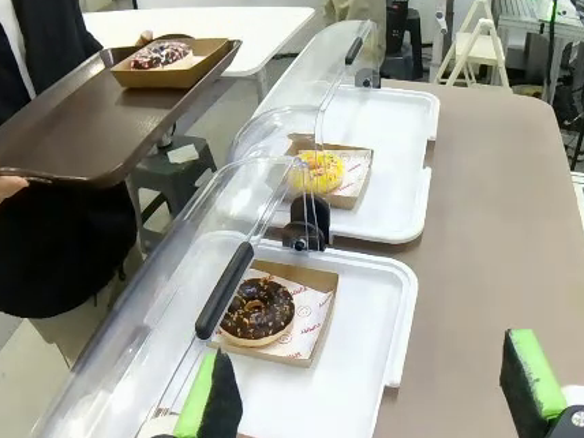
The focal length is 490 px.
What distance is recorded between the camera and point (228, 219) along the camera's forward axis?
45.7cm

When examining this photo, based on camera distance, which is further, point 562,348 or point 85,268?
point 85,268

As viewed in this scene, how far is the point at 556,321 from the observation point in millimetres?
548

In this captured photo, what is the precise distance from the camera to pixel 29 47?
1.852ft

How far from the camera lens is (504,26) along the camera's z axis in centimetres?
192.9

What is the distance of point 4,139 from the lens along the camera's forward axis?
50.9cm

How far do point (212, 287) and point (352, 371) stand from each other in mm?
221

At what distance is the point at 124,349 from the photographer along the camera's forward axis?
366mm

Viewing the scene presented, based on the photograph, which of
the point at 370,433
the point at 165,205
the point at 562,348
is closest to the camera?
the point at 370,433

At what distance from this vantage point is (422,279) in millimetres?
622

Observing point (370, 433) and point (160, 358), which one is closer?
point (160, 358)

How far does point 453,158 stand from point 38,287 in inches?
27.77

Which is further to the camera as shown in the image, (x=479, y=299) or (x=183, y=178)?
(x=183, y=178)

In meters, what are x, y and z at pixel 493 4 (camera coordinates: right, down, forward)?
(0.944, -1.017, 2.057)

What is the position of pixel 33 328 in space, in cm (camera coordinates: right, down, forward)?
(-100.3, 42.4, 170.7)

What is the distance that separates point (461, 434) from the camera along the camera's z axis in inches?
17.84

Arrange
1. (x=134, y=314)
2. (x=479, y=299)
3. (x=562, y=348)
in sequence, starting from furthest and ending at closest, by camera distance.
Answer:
1. (x=479, y=299)
2. (x=562, y=348)
3. (x=134, y=314)

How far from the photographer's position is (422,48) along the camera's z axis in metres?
2.823

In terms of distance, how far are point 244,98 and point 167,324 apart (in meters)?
2.559

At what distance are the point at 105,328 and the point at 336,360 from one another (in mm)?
257

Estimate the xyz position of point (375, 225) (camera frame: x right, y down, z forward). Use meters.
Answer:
(0.119, 0.010, 0.695)

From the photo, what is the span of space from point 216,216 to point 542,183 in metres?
0.571

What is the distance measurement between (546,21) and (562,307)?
1.774 meters
